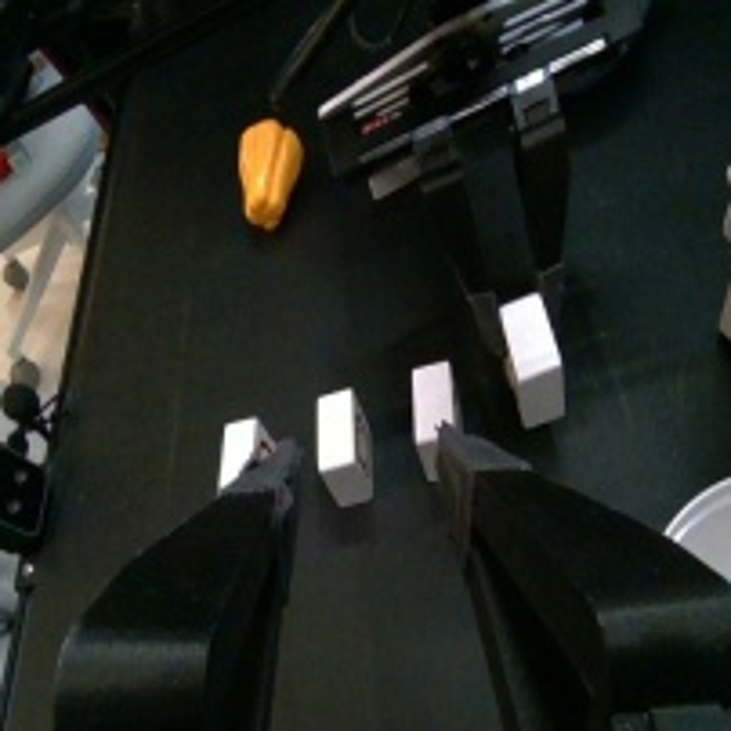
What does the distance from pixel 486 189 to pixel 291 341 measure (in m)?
0.152

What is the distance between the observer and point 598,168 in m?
0.372

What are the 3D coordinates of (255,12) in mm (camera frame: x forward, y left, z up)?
(630, 122, 291)

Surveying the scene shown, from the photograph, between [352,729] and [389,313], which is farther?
[389,313]

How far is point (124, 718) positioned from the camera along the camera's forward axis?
59 mm

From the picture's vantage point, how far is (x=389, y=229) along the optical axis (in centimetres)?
41.1

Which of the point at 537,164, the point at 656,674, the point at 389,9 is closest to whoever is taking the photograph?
the point at 656,674

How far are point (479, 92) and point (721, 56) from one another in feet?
0.747

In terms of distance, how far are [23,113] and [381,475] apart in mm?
535

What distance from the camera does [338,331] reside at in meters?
0.384

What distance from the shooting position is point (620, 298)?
32.5 cm

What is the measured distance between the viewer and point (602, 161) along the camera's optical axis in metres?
0.374

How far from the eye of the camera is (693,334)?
30.2 centimetres

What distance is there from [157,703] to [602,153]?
15.16 inches

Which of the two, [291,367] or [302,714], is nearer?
[302,714]

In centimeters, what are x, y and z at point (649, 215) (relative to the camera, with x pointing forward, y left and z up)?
(34.3, -16.7, 6.6)

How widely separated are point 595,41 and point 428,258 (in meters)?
0.157

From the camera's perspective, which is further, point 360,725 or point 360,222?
point 360,222

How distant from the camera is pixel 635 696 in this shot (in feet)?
0.203

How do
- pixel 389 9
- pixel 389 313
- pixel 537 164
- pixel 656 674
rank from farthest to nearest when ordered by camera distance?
pixel 389 9 → pixel 389 313 → pixel 537 164 → pixel 656 674

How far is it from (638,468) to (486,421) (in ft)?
0.251

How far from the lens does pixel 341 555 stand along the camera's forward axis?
31.0cm

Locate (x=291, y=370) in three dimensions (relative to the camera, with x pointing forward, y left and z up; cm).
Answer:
(38.2, 5.0, -0.3)
